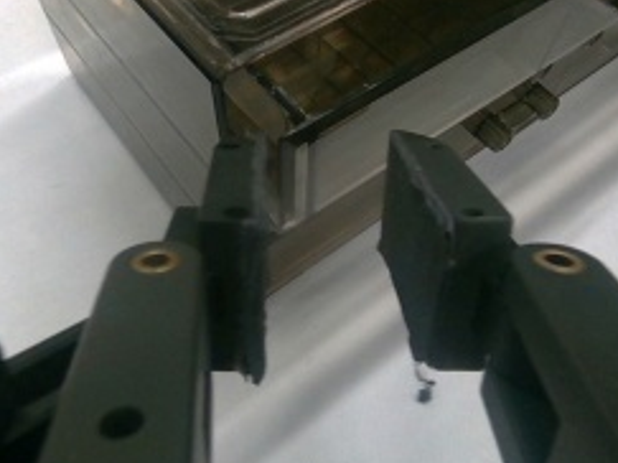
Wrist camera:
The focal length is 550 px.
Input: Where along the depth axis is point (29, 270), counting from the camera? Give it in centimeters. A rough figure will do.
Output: The depth is 18 cm.
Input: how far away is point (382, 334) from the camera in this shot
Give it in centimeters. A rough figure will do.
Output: 18 cm from the camera.
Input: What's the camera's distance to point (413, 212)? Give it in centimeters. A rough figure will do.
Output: Roughly 9 cm.
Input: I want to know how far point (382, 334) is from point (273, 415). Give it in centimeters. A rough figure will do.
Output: Just about 4 cm.
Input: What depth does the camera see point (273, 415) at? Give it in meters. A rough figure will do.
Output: About 0.16 m from the camera.
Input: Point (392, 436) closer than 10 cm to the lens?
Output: No.
